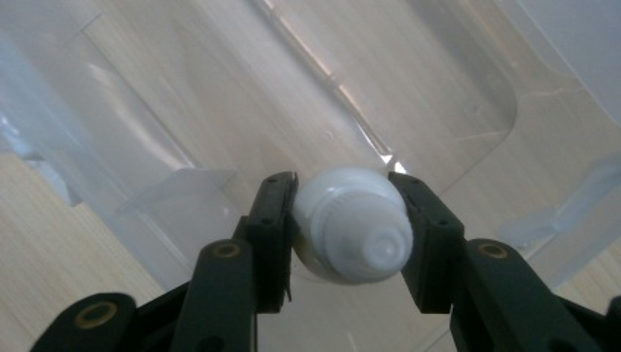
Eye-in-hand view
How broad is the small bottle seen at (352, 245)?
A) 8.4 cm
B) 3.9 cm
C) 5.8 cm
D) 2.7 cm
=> D
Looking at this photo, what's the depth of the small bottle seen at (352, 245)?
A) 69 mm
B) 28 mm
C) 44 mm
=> A
